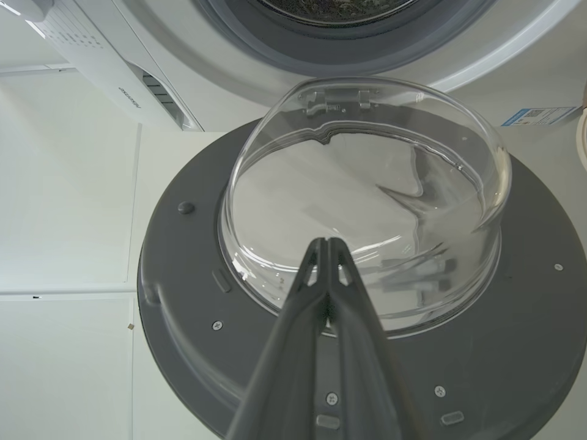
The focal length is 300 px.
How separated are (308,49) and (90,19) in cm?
22.7

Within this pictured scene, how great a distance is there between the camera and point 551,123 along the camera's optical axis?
1.444 ft

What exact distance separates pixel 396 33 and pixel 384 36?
0.016 metres

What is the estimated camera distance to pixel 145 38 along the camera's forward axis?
12.64 inches

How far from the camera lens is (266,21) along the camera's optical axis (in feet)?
1.082

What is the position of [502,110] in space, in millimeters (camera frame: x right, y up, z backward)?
(305, 161, -412)

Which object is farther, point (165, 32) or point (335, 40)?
point (335, 40)

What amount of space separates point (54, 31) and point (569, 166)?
796mm

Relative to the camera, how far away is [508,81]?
358 mm

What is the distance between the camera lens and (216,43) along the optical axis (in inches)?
13.44

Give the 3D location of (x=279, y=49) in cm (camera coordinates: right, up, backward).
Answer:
(-1.6, 20.3, -35.5)

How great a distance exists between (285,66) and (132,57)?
6.91 inches

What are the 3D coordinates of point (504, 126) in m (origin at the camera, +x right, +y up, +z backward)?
(0.339, 0.152, -0.456)

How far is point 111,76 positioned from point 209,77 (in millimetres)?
122

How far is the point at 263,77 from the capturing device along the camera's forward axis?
389 mm

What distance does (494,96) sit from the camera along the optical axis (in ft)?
1.258

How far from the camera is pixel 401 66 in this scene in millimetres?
359

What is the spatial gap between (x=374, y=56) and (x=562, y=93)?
0.259 m

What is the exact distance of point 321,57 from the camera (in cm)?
36.9
